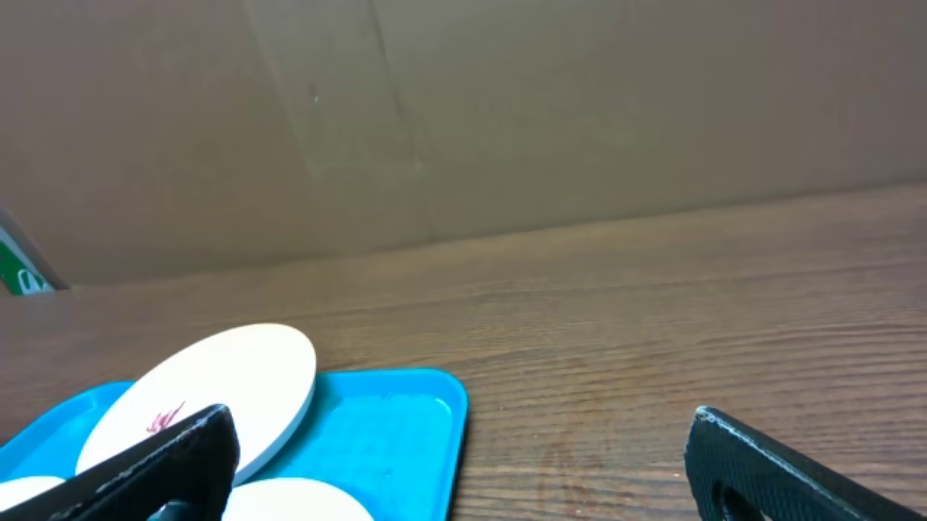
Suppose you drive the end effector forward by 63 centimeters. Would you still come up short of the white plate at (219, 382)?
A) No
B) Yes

A

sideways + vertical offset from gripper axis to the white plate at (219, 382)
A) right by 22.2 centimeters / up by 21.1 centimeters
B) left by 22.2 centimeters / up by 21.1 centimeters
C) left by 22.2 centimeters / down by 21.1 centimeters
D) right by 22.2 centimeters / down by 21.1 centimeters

C

